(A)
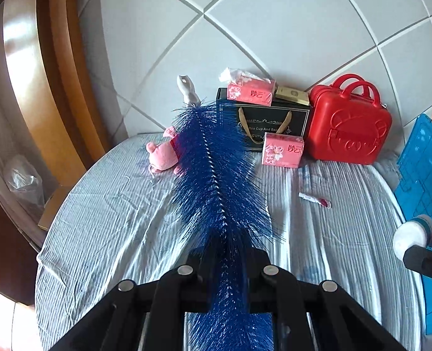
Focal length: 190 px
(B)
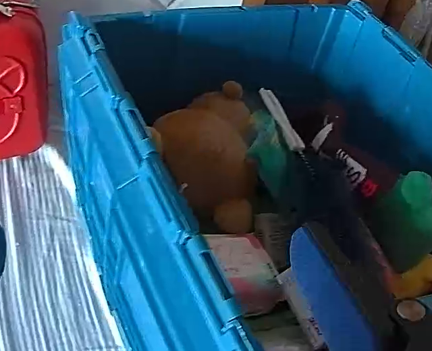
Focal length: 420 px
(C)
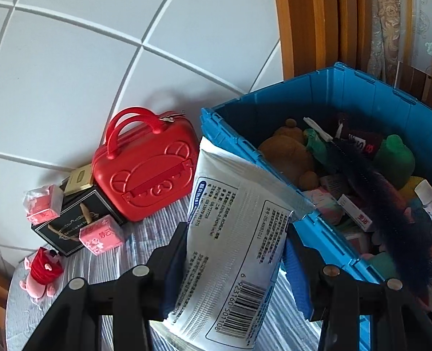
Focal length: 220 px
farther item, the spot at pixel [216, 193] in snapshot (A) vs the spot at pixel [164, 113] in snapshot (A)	the spot at pixel [164, 113] in snapshot (A)
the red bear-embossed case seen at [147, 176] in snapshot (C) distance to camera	56 centimetres
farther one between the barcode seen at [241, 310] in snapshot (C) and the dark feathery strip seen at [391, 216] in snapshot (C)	the dark feathery strip
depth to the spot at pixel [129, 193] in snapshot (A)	51 centimetres
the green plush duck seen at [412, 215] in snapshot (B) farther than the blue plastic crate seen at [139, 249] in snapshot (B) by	17 centimetres
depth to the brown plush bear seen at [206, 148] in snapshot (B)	38 centimetres
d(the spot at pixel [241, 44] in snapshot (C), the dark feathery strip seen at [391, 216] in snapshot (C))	65 centimetres
